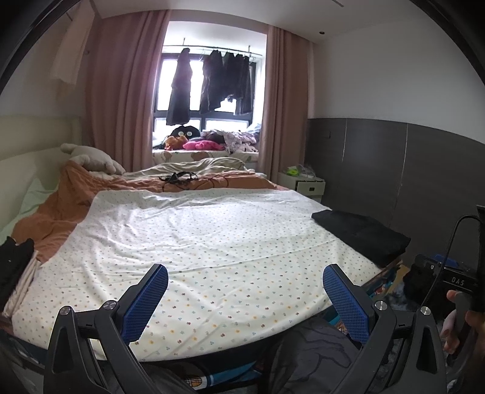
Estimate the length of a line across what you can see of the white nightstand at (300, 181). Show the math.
True size ~ 54.1 cm
Opposite edges: (279, 172), (323, 192)
Size in the image = sqrt((323 - 279)**2 + (192 - 172)**2) = 48 px
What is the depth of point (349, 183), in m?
1.66
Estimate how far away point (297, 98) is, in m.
1.90
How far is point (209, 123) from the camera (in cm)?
260.7
